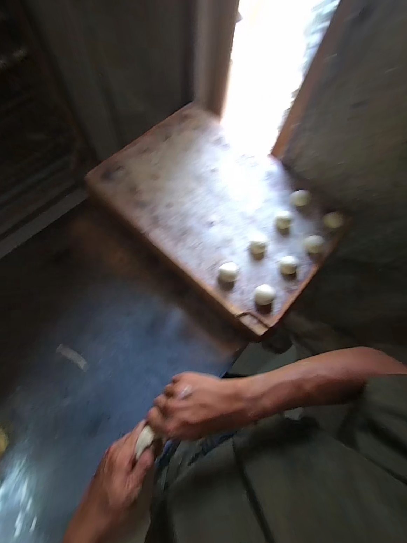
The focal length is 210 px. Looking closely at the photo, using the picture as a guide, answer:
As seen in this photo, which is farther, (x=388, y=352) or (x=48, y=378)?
(x=388, y=352)

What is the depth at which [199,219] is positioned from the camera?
21.58 inches

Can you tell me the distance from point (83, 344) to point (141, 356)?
0.139m

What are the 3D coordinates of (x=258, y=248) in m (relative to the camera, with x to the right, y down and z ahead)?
(0.137, -0.057, 0.522)

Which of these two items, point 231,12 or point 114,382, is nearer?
point 114,382

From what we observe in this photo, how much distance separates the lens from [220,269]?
0.492 metres

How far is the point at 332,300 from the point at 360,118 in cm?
74.6

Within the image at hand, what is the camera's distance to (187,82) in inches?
25.44

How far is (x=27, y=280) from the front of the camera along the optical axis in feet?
2.047

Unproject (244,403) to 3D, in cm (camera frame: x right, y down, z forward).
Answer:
(5.5, 17.5, 27.9)

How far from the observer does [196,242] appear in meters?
0.526

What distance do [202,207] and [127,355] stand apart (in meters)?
0.419

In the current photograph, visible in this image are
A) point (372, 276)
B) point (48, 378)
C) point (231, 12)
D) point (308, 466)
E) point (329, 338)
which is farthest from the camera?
point (329, 338)

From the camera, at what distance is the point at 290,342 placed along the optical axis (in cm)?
139.1

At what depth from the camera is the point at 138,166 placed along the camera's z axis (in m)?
0.586

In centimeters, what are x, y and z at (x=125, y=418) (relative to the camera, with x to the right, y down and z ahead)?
(-16.7, 31.7, 45.2)

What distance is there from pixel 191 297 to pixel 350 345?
0.888 m

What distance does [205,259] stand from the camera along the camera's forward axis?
0.514 m

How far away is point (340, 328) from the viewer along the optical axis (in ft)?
3.324

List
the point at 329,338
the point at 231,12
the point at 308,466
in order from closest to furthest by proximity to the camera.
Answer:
the point at 308,466 → the point at 231,12 → the point at 329,338

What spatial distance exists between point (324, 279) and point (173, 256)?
0.807 metres

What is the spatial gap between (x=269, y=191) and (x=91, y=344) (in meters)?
0.609

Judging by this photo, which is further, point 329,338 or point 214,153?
point 329,338
